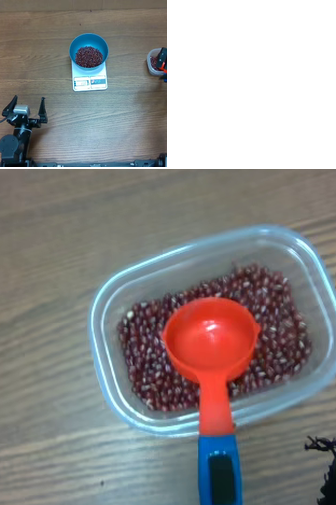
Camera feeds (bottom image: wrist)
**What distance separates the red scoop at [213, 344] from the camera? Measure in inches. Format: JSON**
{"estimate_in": 10}

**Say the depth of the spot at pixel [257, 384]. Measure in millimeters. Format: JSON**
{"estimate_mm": 251}

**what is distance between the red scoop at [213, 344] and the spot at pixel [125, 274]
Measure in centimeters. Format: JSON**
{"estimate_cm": 8}

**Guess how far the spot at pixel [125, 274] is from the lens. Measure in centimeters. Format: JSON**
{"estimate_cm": 24}

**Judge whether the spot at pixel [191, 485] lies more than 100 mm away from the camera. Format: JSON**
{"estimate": true}

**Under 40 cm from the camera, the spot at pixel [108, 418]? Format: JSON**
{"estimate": true}

